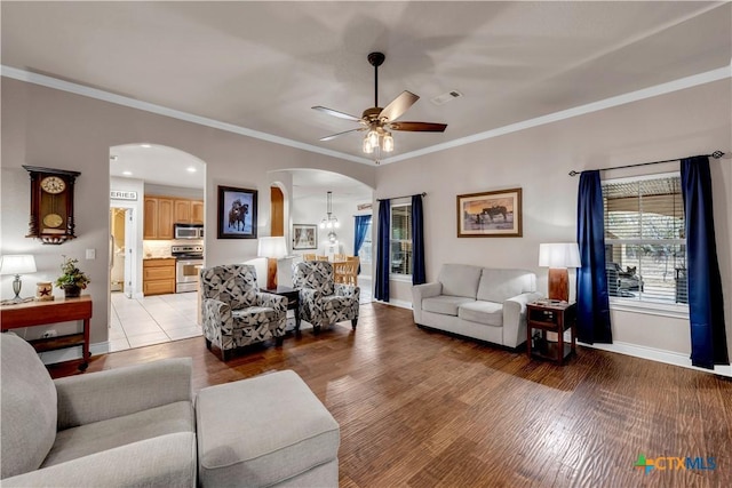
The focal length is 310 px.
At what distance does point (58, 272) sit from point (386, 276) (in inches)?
189

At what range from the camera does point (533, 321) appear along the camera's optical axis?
354 centimetres

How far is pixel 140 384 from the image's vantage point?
1.67m

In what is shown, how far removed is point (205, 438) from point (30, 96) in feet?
13.5

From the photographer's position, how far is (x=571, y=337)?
3666 mm

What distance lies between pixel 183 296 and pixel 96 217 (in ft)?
14.1

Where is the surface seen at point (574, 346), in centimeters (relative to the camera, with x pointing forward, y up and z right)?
(366, -122, 248)

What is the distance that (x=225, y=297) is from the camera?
3.93 metres

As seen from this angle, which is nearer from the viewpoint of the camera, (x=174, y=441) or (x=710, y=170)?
(x=174, y=441)

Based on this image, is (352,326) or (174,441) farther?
(352,326)

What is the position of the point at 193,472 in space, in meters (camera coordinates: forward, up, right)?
(1.04, -0.77, -0.58)

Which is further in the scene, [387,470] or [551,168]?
[551,168]

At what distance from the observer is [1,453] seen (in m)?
0.97

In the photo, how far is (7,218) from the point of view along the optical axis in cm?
309

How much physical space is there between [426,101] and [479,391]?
322 cm

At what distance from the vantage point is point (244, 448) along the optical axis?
1.27m

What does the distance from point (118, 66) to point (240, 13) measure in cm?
165

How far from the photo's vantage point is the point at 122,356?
355 centimetres

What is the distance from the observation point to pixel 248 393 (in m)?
1.68

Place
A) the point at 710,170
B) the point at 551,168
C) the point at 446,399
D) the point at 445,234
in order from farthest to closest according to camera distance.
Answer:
the point at 445,234
the point at 551,168
the point at 710,170
the point at 446,399

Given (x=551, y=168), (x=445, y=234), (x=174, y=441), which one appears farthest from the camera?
(x=445, y=234)

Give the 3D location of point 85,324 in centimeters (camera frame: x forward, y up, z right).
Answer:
(323, -84, -294)

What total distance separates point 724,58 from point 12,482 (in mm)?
5372
